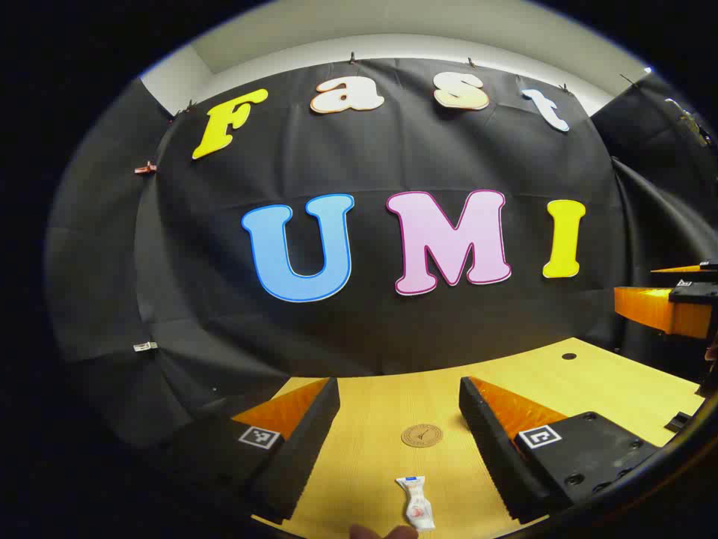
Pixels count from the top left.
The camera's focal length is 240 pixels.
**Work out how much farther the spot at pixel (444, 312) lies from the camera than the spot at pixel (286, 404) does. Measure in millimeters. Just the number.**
540

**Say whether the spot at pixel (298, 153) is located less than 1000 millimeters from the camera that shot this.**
Yes

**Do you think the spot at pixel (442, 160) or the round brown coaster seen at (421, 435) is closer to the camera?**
round brown coaster seen at (421, 435)

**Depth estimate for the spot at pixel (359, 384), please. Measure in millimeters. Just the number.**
679

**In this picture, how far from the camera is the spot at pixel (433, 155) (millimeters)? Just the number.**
602

